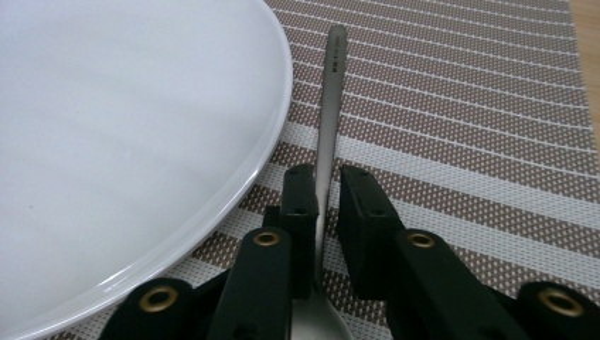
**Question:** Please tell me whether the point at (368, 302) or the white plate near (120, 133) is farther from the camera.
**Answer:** The white plate near (120, 133) sits farther back.

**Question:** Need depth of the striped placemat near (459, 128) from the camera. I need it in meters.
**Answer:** 0.136 meters from the camera.

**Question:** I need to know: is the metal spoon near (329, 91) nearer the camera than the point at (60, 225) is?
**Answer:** No

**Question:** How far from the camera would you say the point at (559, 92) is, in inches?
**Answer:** The camera is 5.8 inches from the point at (559, 92).

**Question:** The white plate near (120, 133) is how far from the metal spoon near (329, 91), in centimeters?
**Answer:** About 9.4 centimeters.

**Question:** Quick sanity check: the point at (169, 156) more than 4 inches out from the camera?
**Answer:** Yes

